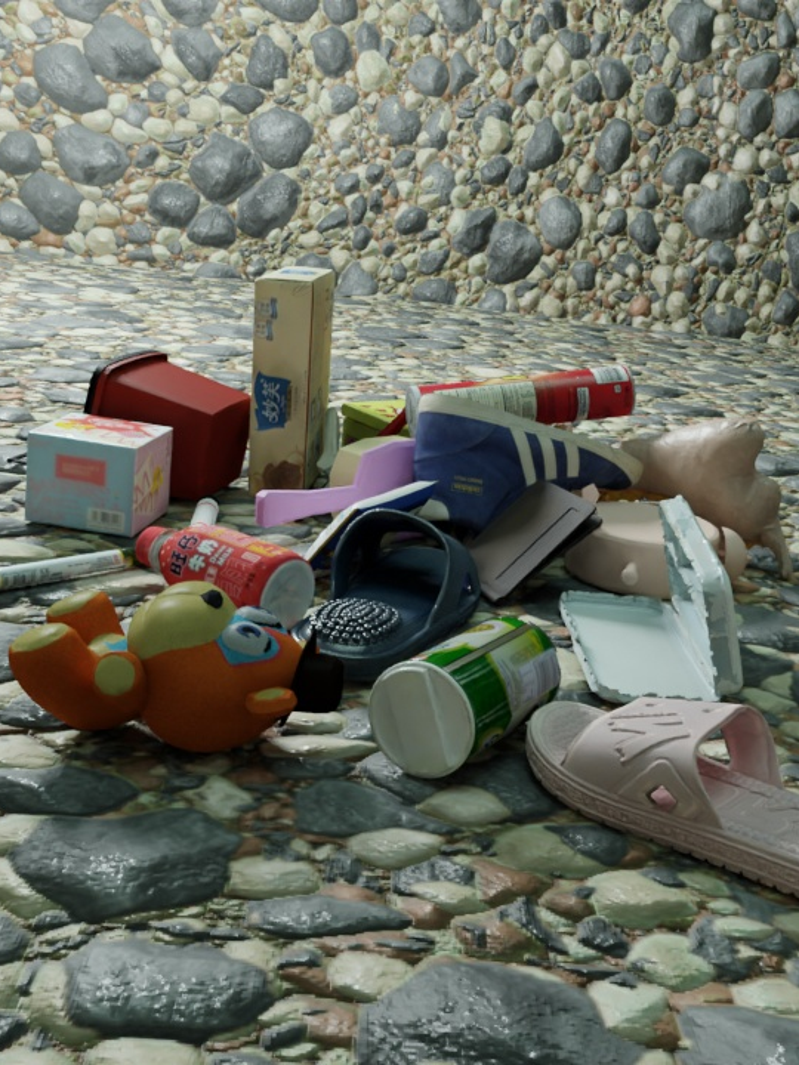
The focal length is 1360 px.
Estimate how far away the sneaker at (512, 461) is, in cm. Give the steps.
Edge pixels: (419, 403), (637, 482)
Real size across the view ≈ 20.5 cm
Size in pixels = sqrt((637 - 419)^2 + (482 - 403)^2) = 232 px
Distance = focal length * real size / size in pixels = 1360 * 20.5 / 232 = 120.2 cm
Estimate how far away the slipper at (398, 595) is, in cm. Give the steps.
Edge pixels: (433, 524), (348, 681)
Real size across the view ≈ 12.8 cm
Size in pixels = sqrt((433 - 348)^2 + (681 - 524)^2) = 179 px
Distance = focal length * real size / size in pixels = 1360 * 12.8 / 179 = 97.3 cm
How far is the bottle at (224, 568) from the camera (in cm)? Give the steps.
Edge pixels: (137, 536), (313, 601)
Real size across the view ≈ 13.3 cm
Size in pixels = sqrt((313 - 137)^2 + (601 - 536)^2) = 188 px
Distance = focal length * real size / size in pixels = 1360 * 13.3 / 188 = 96.2 cm
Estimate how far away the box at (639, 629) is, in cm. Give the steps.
Edge pixels: (663, 500), (663, 698)
Real size across the view ≈ 14.3 cm
Size in pixels = 698 - 500 = 198 px
Distance = focal length * real size / size in pixels = 1360 * 14.3 / 198 = 98.2 cm
